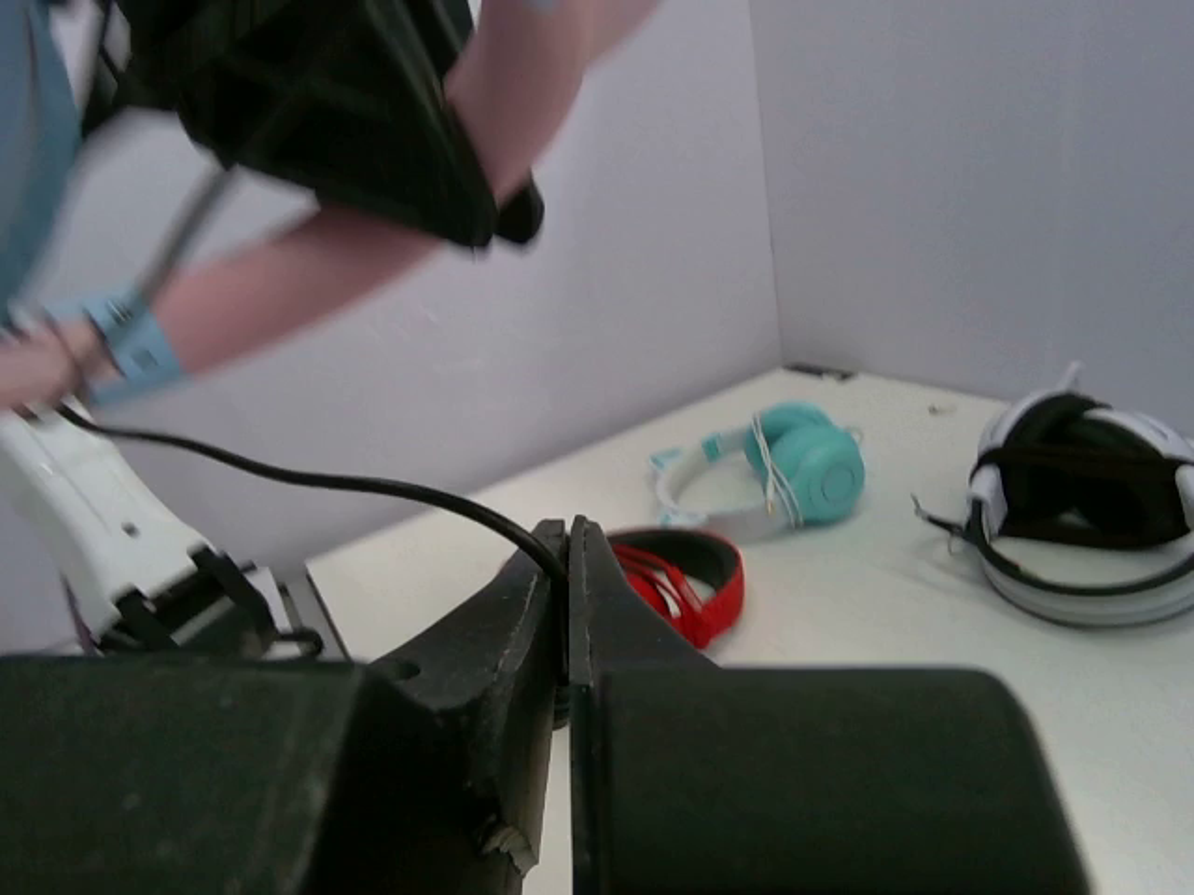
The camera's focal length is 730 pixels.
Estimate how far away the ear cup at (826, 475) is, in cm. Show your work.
Actual size ≈ 8.4 cm
Endpoints: (802, 428), (847, 514)
Size in pixels = sqrt((847 - 802)^2 + (514 - 428)^2) = 97 px
Depth = focal length * actual size / size in pixels = 730 * 8.4 / 97 = 63.2 cm
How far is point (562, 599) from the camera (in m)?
0.105
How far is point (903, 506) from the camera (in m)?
0.655
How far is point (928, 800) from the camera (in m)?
0.030
